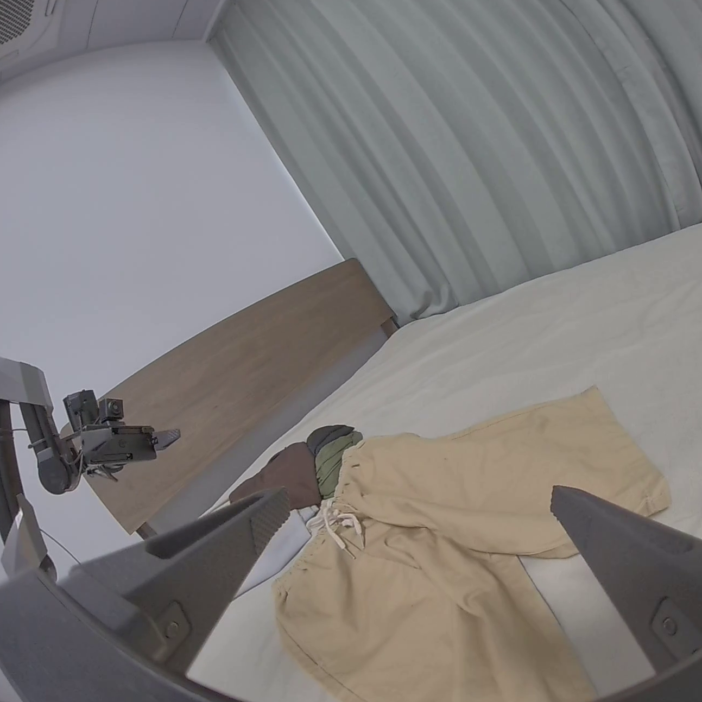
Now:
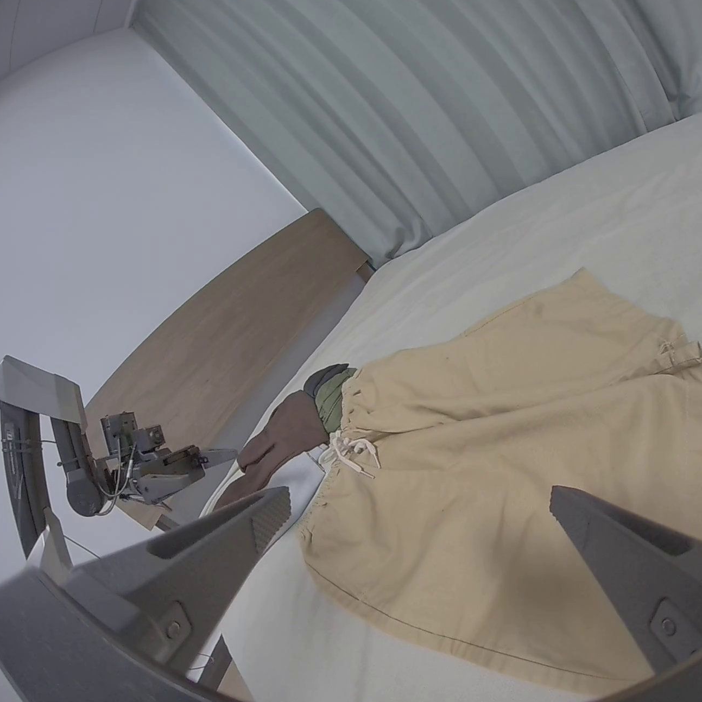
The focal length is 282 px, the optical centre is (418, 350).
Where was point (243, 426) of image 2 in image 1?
[240, 460]
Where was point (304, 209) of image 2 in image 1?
[341, 257]
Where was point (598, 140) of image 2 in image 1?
[630, 232]
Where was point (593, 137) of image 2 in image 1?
[626, 228]
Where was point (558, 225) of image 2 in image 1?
[579, 326]
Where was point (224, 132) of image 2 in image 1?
[278, 169]
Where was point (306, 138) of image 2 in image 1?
[353, 191]
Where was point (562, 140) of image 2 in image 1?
[595, 229]
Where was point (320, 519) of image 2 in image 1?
[297, 583]
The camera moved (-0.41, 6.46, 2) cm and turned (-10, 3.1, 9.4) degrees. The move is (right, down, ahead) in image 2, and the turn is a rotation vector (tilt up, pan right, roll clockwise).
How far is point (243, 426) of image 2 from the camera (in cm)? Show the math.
In image 1: (240, 460)
Lens distortion: too large to triangulate
Estimated depth ≈ 88.8 cm
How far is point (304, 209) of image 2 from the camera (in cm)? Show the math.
In image 1: (341, 257)
Lens distortion: too large to triangulate
Estimated depth ≈ 134.3 cm
